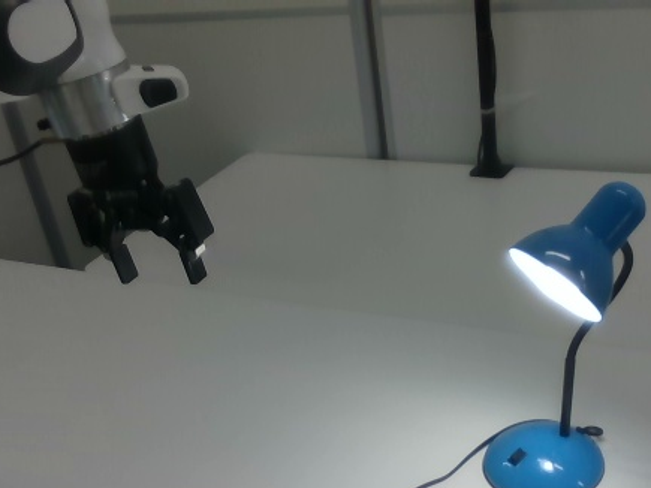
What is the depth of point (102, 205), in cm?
89.6
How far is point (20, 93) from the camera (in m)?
0.722
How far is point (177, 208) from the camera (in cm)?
85.3
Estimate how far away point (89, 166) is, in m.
0.837
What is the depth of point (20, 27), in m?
0.698
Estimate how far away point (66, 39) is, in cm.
73.6
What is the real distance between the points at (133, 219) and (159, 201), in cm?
4.0
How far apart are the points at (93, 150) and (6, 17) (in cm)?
15.5
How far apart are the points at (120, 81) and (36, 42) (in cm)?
10.2
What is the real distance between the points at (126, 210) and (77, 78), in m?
0.133
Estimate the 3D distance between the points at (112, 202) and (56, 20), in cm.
20.0
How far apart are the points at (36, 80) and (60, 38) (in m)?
0.040
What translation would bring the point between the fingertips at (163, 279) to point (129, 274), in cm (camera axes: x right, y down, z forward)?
-4.0, -0.6, 1.6
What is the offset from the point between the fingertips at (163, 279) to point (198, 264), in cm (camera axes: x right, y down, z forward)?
4.3, -1.1, -4.0
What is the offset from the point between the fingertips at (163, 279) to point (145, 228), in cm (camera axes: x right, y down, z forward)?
-0.7, -4.6, -4.7
